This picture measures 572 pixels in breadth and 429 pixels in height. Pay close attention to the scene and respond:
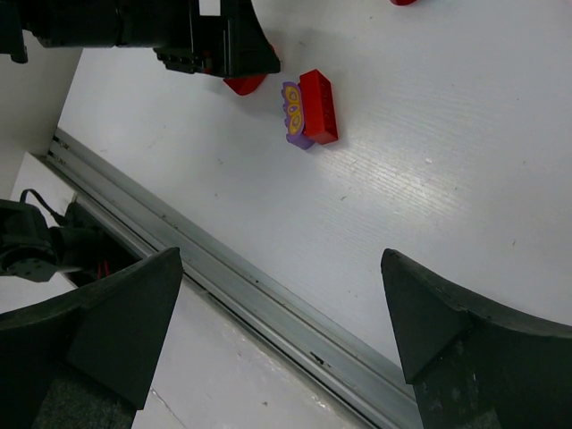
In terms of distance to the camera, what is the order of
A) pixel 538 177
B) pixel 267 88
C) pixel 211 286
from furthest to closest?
1. pixel 211 286
2. pixel 267 88
3. pixel 538 177

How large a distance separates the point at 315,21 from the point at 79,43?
0.751 ft

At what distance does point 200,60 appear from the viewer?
12.24 inches

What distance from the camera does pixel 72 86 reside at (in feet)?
1.99

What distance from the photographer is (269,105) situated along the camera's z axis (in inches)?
15.36

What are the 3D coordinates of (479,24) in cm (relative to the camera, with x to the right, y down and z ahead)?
(15.6, -15.8, 29.1)

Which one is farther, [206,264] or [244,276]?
[206,264]

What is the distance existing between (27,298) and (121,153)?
0.33m

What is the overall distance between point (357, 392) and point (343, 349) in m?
0.04

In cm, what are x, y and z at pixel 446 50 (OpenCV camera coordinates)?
(13.3, -14.1, 30.3)

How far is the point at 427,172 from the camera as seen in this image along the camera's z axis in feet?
0.99

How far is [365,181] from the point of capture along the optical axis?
328 mm

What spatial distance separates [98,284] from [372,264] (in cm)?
25.4

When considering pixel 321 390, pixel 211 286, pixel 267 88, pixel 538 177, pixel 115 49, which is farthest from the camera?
pixel 115 49

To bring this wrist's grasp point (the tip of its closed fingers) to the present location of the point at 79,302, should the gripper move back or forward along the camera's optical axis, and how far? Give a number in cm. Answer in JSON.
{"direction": "back", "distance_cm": 6.3}

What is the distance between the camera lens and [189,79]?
1.504 feet

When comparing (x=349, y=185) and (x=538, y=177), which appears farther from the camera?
(x=349, y=185)

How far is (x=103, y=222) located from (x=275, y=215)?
298 mm

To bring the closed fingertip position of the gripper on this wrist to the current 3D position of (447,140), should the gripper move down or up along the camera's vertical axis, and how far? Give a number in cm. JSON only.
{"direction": "up", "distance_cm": 8.0}

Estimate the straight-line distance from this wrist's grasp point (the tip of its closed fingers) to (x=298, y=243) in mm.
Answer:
210

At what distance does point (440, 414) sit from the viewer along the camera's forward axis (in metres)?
0.09

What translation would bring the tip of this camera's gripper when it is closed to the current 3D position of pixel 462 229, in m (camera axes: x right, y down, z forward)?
(0.143, -0.005, 0.135)

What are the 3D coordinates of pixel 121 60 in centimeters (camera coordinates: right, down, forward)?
(-26.7, -23.5, 53.9)

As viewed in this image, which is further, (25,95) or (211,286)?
(25,95)

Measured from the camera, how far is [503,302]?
26.6 cm

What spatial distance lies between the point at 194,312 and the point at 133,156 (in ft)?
0.81

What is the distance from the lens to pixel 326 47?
36.1 centimetres
